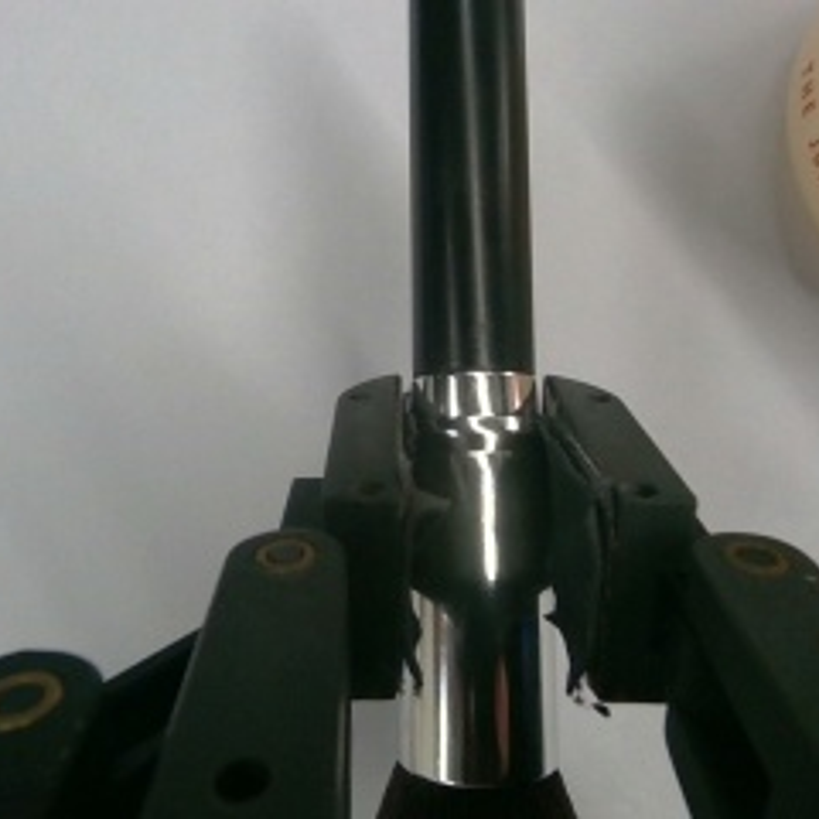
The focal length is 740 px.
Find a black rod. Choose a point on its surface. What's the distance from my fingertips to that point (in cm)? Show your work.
Where the fingertips would meet: at (462, 466), depth ≈ 11.2 cm
Black rod: at (469, 49), depth ≈ 9.5 cm
Forward = object depth − fingertip depth = 9.5 − 11.2 = -1.7 cm
Right of the fingertips ≈ -0.1 cm
Down from the fingertips ≈ -5.5 cm
Distance = √(forward² + right² + down²) = √((-1.7)² + (-0.1)² + (-5.5)²) = 5.8 cm
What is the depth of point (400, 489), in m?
0.080
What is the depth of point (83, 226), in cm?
18.0
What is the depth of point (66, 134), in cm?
18.5
